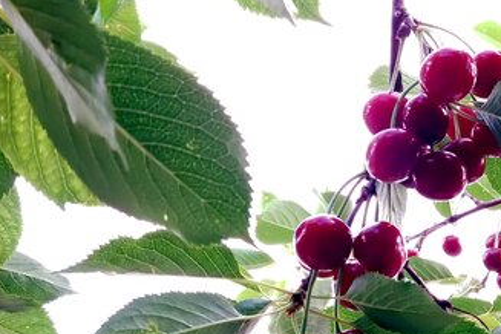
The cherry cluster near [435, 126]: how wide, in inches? approx. 2.1 in
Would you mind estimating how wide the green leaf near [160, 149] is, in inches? approx. 1.4 in
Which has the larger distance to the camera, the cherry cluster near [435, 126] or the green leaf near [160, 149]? the cherry cluster
